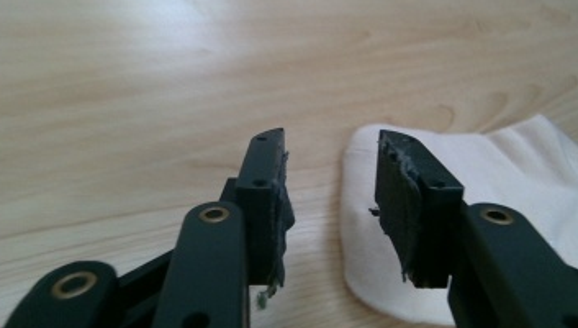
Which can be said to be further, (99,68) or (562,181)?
(562,181)

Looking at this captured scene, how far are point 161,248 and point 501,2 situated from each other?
0.32m

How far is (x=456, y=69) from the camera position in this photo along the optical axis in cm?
21.6

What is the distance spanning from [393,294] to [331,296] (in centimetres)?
2.4

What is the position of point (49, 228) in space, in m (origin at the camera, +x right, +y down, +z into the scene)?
(-0.074, 0.020, 0.112)

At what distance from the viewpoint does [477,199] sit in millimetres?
162

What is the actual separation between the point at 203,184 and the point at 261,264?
0.200 feet

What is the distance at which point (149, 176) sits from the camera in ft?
0.42

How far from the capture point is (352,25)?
213 mm

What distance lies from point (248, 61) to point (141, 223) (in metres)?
0.09

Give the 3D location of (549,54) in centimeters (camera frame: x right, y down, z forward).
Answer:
(19.5, -8.2, 25.8)

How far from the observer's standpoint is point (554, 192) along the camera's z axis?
0.18 meters

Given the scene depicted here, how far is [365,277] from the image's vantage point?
0.13 metres

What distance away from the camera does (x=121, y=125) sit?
0.451 feet

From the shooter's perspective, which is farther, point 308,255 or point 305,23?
point 305,23

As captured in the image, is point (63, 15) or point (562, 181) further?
point (562, 181)

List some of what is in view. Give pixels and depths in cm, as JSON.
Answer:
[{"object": "sock", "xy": [523, 179], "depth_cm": 17.8}]

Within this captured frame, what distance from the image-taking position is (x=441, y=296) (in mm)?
125
